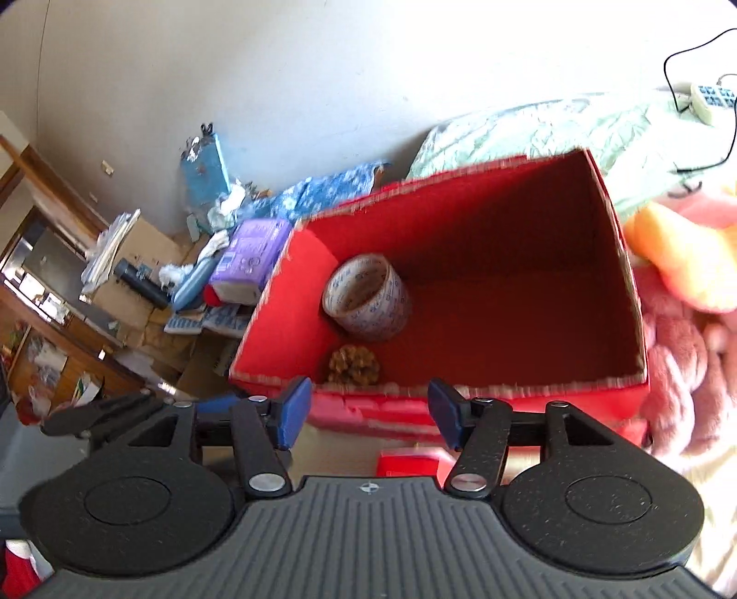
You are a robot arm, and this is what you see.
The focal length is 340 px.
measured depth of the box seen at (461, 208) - 286 mm
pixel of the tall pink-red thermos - Not in view
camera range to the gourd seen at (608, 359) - Not in the image
